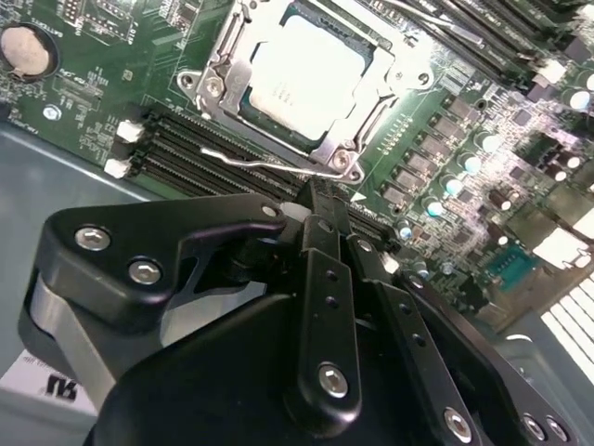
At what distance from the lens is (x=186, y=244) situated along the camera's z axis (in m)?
0.08

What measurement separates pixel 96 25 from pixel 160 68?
0.03m

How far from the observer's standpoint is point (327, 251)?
110 mm

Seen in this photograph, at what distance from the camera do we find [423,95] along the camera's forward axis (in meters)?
0.17

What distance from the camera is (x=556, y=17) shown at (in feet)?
0.50

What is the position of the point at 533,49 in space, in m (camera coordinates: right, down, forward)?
(0.102, -0.074, 0.156)

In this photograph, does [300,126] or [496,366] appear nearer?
[496,366]

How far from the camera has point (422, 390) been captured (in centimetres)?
6.9

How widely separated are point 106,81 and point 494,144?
0.609ft

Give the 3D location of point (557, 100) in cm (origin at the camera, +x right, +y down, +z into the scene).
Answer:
(12.4, -5.7, 17.2)

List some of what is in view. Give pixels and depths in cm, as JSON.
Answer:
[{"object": "thin silver locking lever", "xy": [264, 164], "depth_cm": 18.8}, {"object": "cpu cover", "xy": [375, 92], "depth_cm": 16.6}]

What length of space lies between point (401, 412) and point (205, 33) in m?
0.16

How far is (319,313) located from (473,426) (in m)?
0.03

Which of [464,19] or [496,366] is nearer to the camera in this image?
[496,366]

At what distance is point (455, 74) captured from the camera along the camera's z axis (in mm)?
167

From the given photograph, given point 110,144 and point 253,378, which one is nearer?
point 253,378

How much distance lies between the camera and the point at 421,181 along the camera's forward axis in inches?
7.57

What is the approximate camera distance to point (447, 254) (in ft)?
0.71
